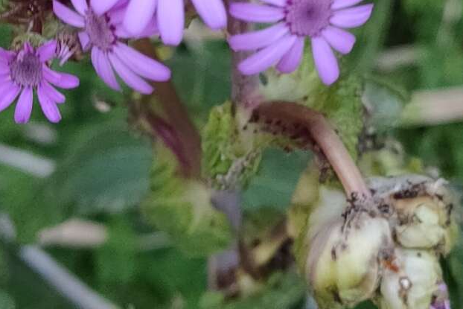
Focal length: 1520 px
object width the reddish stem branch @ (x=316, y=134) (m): 0.005
